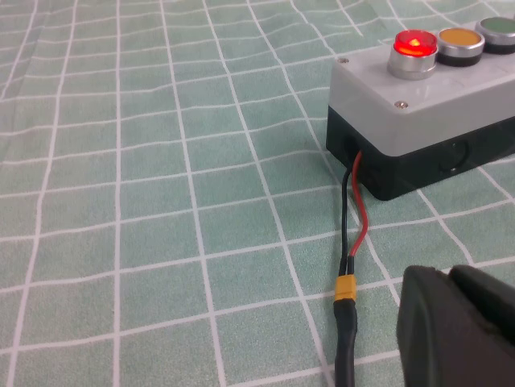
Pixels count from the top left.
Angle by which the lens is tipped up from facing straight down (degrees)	47 deg
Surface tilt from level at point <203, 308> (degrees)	0 deg
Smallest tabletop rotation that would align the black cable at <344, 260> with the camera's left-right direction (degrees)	81 deg
